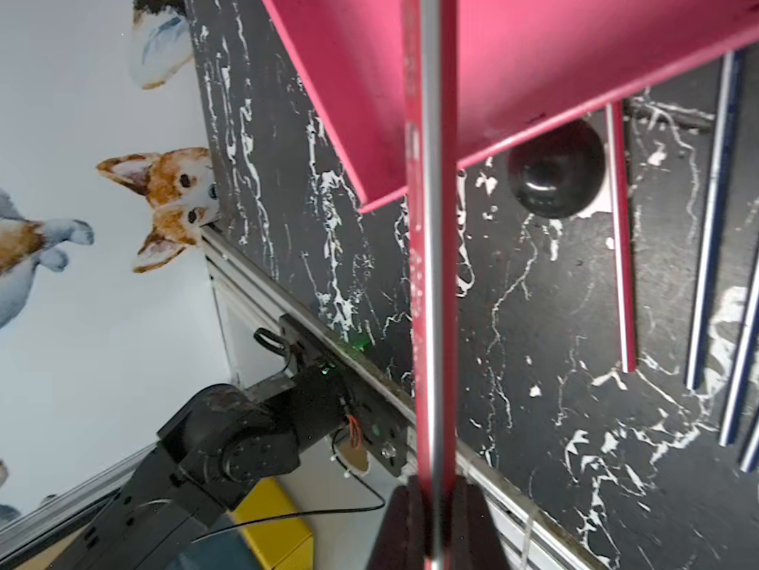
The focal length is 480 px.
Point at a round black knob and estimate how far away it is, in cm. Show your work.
Position in the image: (557, 163)
Edge pixels: (513, 193), (604, 154)
Size in the image = √((604 - 513)² + (193 - 154)²) = 99 px
Real size ≈ 2.9 cm
Depth = focal length · real size / size in the image = 480 · 2.9 / 99 = 14.1 cm
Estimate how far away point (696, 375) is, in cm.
21.4
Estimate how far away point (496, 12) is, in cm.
16.1
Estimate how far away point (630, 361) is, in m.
0.236
